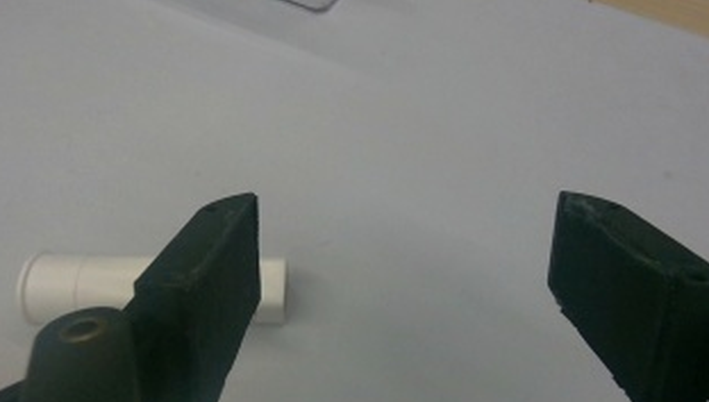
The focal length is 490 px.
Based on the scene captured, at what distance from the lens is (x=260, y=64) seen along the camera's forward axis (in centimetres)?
27.2

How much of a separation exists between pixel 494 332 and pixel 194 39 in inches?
8.75

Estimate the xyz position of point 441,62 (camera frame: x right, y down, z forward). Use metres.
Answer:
(0.050, -0.079, 0.280)

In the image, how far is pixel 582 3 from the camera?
12.56 inches

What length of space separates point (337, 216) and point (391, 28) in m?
0.138

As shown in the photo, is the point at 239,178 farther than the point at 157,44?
No

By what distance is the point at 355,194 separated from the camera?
0.226 meters

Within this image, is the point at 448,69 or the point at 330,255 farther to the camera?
the point at 448,69

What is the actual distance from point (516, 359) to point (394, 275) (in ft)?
0.187

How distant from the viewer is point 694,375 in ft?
0.224

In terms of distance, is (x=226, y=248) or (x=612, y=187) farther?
(x=612, y=187)

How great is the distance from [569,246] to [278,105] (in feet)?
0.627

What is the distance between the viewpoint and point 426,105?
26.0cm

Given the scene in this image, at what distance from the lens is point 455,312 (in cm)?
19.7

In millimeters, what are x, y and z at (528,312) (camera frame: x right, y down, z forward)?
(70, 45, 198)

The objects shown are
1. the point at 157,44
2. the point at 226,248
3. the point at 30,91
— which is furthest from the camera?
the point at 157,44

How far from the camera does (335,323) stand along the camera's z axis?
0.627ft

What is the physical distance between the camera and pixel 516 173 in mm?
238

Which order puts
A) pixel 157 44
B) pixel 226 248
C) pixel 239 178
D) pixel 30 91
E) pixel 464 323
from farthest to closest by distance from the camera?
pixel 157 44 → pixel 30 91 → pixel 239 178 → pixel 464 323 → pixel 226 248

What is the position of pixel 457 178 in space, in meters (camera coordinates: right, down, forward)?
(0.049, -0.011, 0.234)

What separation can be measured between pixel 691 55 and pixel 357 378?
282 mm

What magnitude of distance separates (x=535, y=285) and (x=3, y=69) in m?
0.286

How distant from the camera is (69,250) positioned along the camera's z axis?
20.3cm
